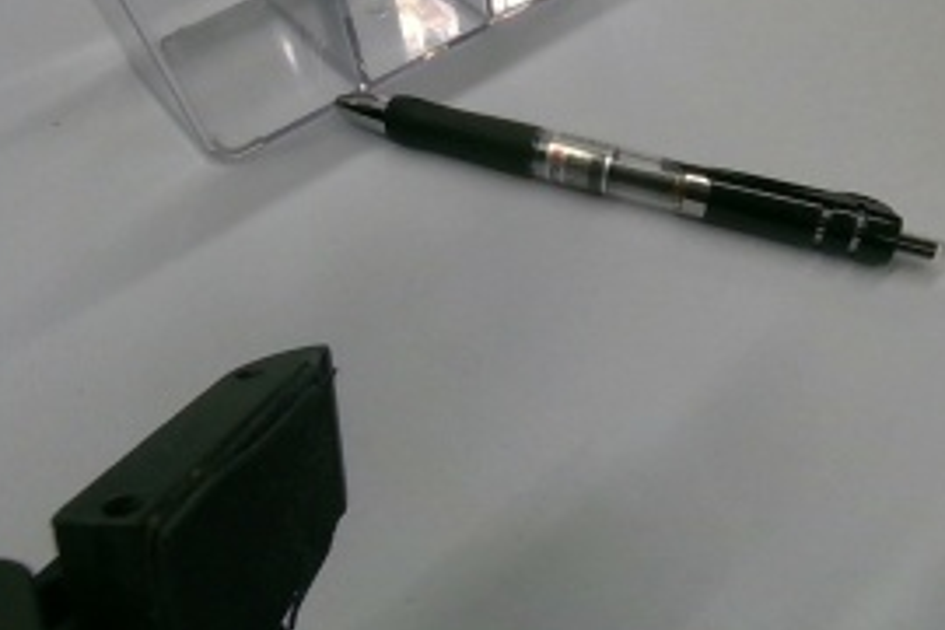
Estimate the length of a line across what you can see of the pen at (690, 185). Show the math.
Physical span ≈ 15.0 cm
Edges: (338, 98), (939, 248)
Span in pixels = √((939 - 338)² + (248 - 98)²) = 619 px
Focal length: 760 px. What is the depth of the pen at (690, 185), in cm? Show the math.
Depth = focal length × physical span / span in pixels = 760 × 15.0 / 619 = 18.4 cm
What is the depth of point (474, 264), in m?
0.174
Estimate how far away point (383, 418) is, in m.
0.153
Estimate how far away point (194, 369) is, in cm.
15.9
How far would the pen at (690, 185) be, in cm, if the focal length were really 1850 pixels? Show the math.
Depth = focal length × physical span / span in pixels = 1850 × 15.0 / 619 = 44.8 cm
